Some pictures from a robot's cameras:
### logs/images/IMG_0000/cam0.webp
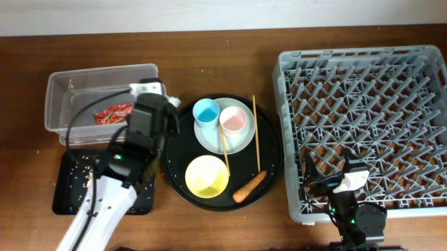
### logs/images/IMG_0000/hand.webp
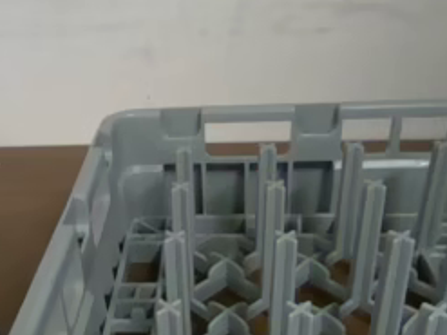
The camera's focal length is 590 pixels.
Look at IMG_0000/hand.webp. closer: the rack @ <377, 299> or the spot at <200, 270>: The rack @ <377, 299>.
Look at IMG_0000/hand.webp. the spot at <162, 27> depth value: 590 millimetres.
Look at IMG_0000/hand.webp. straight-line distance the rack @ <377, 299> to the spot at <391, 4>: 361 millimetres.
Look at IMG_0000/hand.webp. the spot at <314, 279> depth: 396 millimetres.
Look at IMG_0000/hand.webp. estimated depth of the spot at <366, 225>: 380 millimetres.
